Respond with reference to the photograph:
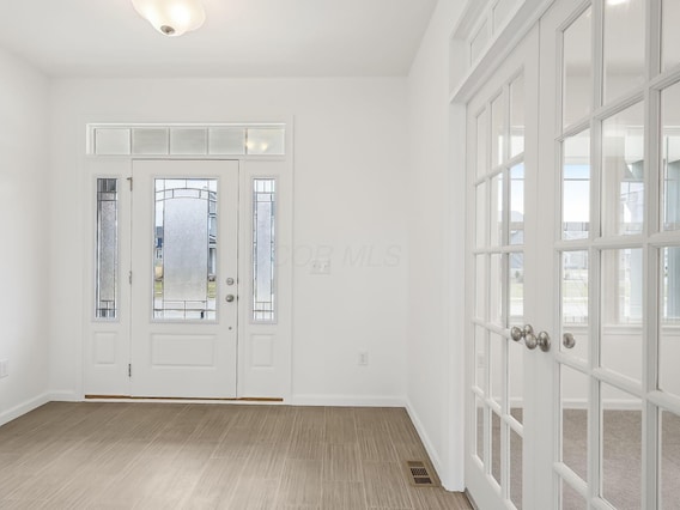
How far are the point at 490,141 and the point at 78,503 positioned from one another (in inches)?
109

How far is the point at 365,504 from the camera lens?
2264mm

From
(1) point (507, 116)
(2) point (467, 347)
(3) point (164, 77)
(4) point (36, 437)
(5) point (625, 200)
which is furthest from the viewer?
(3) point (164, 77)

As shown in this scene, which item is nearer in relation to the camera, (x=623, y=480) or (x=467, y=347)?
(x=623, y=480)

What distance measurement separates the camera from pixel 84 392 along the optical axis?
151 inches

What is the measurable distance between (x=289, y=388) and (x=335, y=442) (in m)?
0.89

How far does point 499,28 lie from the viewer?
1.79 m

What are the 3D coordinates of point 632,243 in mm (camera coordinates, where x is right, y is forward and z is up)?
(716, 1097, 28)

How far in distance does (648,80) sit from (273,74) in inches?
129

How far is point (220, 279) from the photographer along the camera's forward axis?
3.83 metres

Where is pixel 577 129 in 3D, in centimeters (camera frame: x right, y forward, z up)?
(73, 137, 38)

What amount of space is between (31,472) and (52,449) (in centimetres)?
33

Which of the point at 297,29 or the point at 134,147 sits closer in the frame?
the point at 297,29

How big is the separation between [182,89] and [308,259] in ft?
6.21

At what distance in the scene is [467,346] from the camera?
2.35m

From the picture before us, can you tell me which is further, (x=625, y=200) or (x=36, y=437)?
(x=36, y=437)

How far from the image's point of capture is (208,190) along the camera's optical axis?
3.85 m

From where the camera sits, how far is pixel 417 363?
3.35m

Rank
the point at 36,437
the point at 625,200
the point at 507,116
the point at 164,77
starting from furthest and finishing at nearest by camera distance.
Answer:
the point at 164,77 > the point at 36,437 > the point at 507,116 > the point at 625,200

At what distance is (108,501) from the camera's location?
2.25 metres

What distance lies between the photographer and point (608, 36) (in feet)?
4.01

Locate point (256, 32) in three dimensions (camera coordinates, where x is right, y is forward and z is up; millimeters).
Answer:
(-598, 3111, 1591)

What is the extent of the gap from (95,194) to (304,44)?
7.44ft
